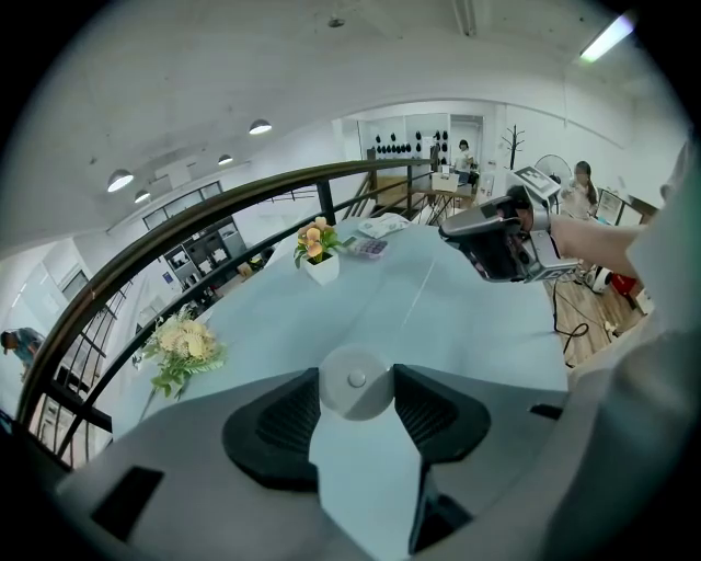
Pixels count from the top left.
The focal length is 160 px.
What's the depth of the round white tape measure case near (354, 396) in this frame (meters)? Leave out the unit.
0.09
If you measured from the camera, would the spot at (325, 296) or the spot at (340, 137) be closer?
spot at (325, 296)
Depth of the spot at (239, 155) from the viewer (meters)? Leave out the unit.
3.91
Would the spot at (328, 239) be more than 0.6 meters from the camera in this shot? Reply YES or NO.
NO.
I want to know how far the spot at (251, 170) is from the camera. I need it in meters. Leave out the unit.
4.39
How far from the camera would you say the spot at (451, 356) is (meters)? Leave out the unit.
0.23
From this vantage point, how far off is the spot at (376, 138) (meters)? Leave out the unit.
3.74
